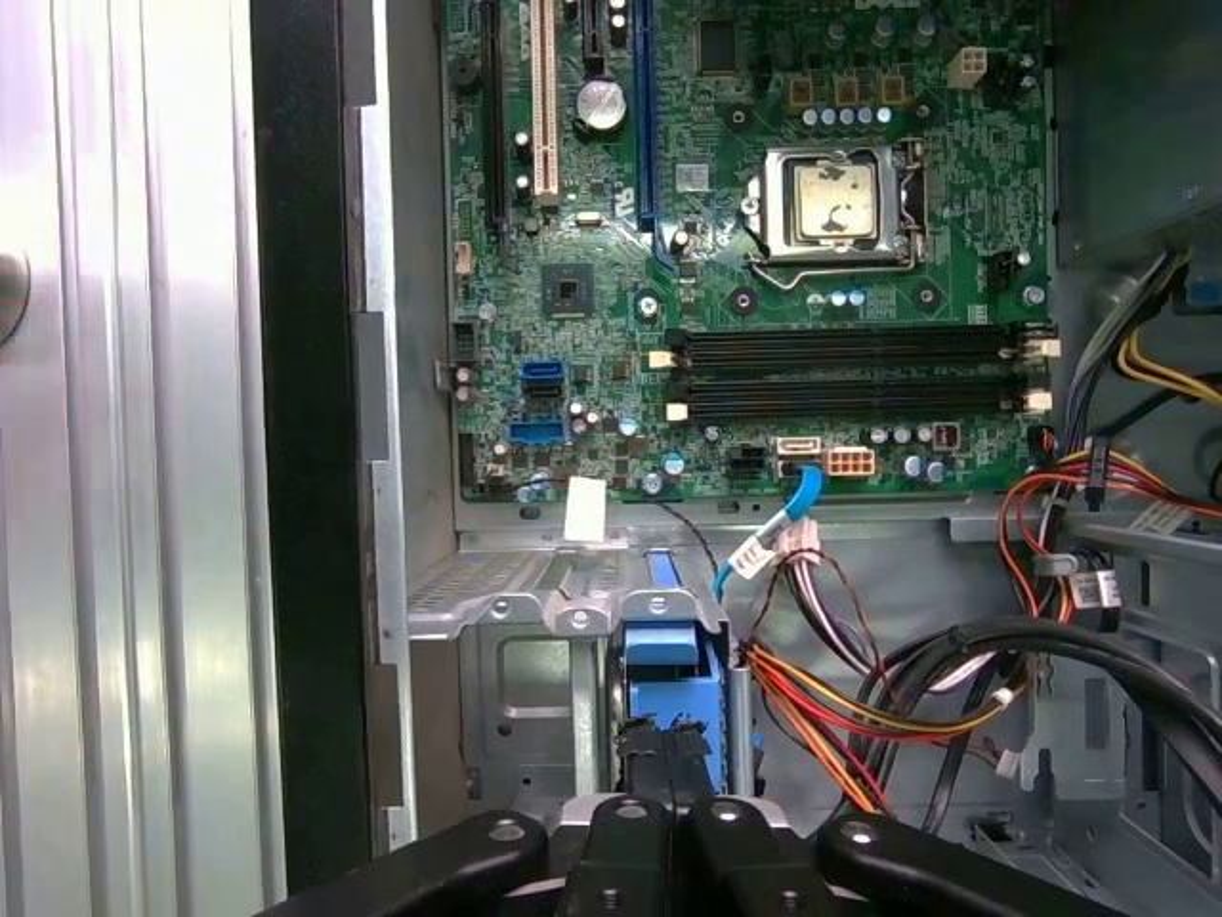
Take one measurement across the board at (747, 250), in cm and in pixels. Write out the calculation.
Real span ≈ 24.4 cm
Edges: (457, 250), (1047, 250)
Span in pixels = 1047 - 457 = 590 px
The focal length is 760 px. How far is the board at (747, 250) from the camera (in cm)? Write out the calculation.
Distance from the camera = focal length * real span / span in pixels = 760 * 24.4 / 590 = 31.4 cm
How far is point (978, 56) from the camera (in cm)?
29.9
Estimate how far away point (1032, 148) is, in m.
0.31
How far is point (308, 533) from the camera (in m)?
0.16
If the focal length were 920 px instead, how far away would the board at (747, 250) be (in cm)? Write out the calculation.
Distance from the camera = focal length * real span / span in pixels = 920 * 24.4 / 590 = 38.0 cm
